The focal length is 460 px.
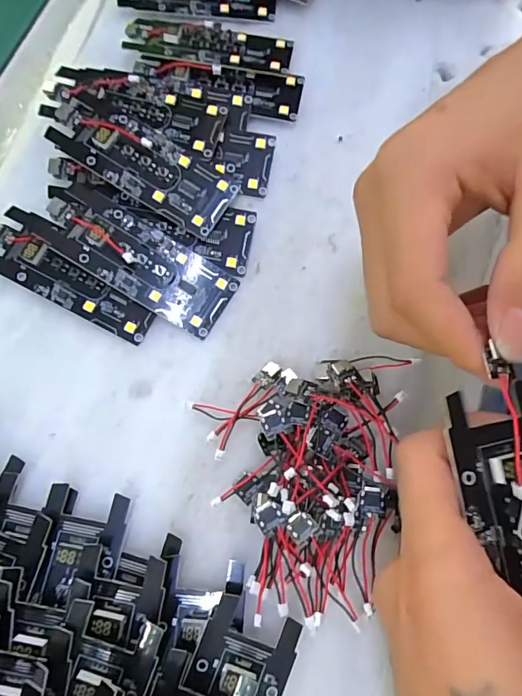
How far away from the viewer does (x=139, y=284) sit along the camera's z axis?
0.234 meters

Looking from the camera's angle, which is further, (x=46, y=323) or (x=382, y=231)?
(x=46, y=323)

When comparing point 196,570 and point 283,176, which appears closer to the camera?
point 196,570

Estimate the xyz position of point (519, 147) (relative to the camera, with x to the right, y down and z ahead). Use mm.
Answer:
(80, -62, 142)

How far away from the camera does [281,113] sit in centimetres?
27.6

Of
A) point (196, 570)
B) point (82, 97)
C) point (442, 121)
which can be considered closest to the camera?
point (442, 121)

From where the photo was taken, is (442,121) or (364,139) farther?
(364,139)

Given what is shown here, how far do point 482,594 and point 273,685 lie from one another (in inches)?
3.91

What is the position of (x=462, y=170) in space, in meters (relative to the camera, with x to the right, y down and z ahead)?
(0.063, -0.055, 0.144)

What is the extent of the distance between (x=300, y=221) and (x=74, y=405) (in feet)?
0.500

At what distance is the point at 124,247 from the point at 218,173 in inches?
2.61

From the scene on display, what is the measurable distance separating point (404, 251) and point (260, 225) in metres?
0.119

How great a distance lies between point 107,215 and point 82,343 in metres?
0.067

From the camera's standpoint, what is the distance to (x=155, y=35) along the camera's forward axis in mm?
290

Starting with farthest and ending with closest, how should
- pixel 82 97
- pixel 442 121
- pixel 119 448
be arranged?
pixel 82 97, pixel 119 448, pixel 442 121

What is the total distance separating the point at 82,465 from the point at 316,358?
123 mm

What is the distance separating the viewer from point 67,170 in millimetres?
259

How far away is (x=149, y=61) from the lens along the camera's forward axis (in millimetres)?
283

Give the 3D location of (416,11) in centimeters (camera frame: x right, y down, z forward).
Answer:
(10.1, -21.9, 30.5)

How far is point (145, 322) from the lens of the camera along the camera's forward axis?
0.772 feet

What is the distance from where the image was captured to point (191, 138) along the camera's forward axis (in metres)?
0.258

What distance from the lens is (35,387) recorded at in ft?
0.744

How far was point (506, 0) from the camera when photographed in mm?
306
